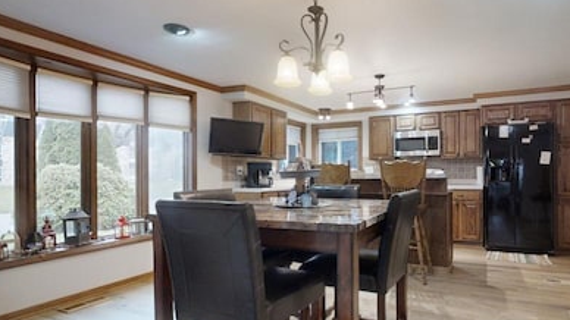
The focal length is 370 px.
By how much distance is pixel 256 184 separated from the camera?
530 cm

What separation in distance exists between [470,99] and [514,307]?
352 centimetres

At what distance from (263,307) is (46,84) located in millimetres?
3070

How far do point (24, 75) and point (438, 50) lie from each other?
3.51m

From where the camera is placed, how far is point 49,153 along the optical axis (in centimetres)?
355

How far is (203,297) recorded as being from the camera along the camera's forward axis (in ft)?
4.80

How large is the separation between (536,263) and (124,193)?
15.3ft

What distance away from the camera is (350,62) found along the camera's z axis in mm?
3766

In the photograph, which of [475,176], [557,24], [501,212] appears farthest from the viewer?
[475,176]

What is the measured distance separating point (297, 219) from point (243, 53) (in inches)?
97.6

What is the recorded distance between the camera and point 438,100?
5.62 meters

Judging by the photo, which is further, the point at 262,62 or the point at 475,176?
the point at 475,176

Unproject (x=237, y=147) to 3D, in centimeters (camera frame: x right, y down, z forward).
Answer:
(-55, -15, 480)

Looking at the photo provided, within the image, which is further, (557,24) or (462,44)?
(462,44)

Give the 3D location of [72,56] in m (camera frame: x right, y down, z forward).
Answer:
(-1.77, -0.87, 3.52)

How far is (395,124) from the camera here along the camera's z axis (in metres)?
6.10

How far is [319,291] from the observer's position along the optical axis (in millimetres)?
1677

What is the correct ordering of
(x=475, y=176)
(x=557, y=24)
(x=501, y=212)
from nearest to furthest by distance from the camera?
(x=557, y=24), (x=501, y=212), (x=475, y=176)

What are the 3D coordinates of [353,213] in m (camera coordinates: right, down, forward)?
(0.33, 0.26, 1.72)

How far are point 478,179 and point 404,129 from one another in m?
1.43

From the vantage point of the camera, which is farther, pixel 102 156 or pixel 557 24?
pixel 102 156

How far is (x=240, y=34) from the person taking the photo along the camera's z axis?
3.18m

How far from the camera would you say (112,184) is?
399 cm
